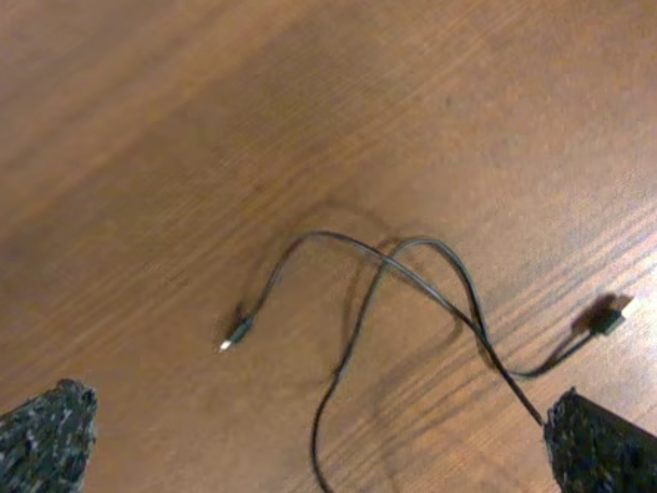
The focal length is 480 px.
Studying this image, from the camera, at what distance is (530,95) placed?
0.316 meters

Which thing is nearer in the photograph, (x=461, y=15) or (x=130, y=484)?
(x=130, y=484)

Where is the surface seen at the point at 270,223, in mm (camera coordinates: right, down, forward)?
(-37, -15, 312)

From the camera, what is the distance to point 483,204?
310 mm

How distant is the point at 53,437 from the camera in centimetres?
8.2

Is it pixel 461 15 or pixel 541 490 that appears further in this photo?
pixel 461 15

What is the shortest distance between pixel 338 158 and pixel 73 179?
0.178m

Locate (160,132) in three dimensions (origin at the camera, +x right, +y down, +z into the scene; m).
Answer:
(-0.113, -0.076, 0.320)

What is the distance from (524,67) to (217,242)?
0.769 feet

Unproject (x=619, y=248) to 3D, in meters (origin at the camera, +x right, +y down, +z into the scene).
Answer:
(0.186, 0.001, 0.305)

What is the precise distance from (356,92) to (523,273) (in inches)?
6.32

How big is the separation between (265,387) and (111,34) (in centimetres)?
26.0

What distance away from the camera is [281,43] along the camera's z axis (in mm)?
323

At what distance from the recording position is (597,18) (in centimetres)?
31.9

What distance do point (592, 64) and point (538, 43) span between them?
0.127ft

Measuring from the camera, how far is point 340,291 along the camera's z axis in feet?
1.007

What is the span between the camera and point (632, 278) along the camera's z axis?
0.303 meters

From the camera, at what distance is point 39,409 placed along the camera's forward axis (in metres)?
0.079

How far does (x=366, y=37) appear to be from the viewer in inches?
12.69

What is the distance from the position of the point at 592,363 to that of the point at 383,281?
0.464ft
